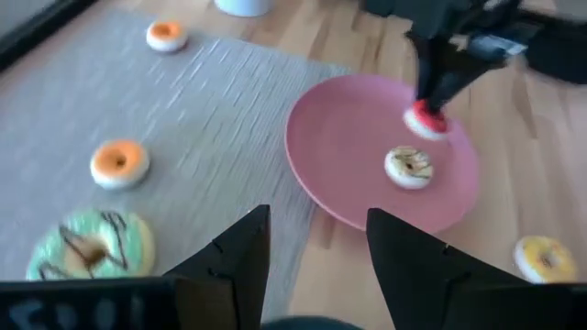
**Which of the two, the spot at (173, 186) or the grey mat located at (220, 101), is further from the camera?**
grey mat located at (220, 101)

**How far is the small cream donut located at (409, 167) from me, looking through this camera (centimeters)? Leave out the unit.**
29.3

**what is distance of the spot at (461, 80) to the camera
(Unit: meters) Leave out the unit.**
0.246

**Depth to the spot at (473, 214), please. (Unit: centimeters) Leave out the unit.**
29.8

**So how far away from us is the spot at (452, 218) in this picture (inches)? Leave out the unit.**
10.9

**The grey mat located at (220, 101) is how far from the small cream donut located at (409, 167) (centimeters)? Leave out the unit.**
22.1

